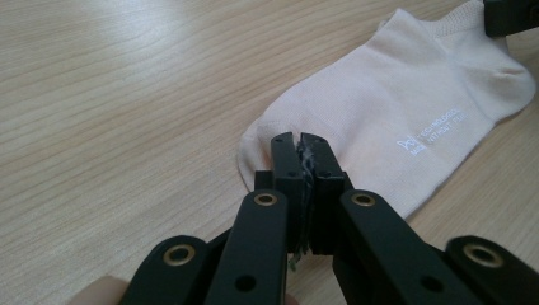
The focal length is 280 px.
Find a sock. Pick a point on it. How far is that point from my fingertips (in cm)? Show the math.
Where the fingertips would meet: pixel (293, 170), depth: about 11.4 cm
Sock: pixel (403, 104), depth: about 15.1 cm
Ahead = object depth - fingertip depth = 15.1 - 11.4 = 3.7 cm
Right of the fingertips: about 6.4 cm
Down from the fingertips: about -3.4 cm
Total distance = sqrt(ahead^2 + right^2 + down^2) = sqrt(3.7^2 + 6.4^2 + (-3.4)^2) = 8.1 cm
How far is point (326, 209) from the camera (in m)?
0.081
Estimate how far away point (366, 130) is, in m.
0.134
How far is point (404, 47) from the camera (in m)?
0.169
